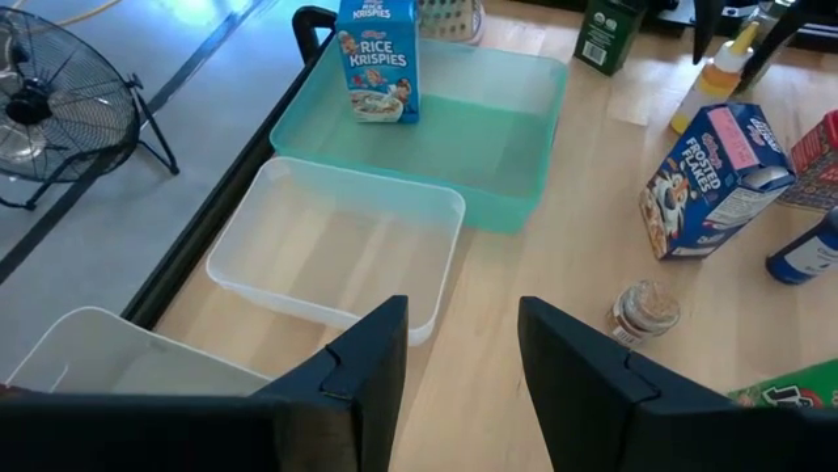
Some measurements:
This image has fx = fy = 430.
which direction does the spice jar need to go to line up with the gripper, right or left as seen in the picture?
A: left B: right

A

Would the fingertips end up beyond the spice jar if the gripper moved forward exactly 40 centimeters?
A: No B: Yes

B

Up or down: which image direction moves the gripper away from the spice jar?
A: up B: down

A

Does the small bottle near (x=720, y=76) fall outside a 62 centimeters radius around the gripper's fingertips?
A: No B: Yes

A

